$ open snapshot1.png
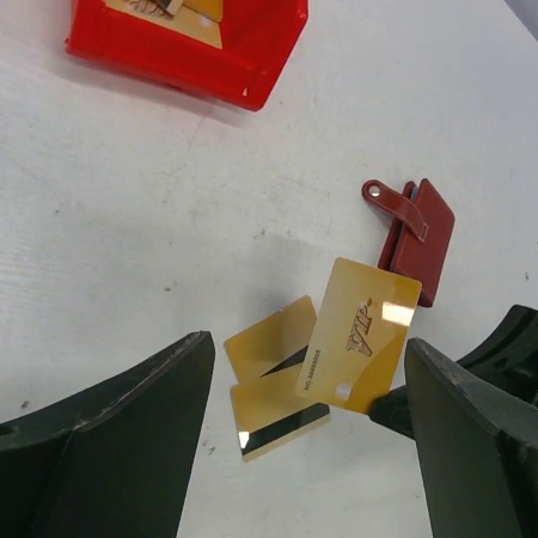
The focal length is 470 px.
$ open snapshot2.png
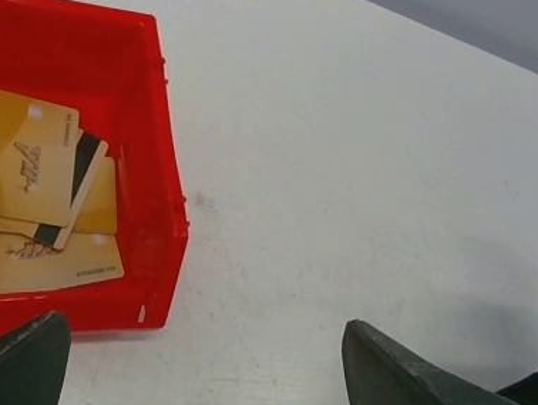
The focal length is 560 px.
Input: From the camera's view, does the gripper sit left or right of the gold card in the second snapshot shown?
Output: right
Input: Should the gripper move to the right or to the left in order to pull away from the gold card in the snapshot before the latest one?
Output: left
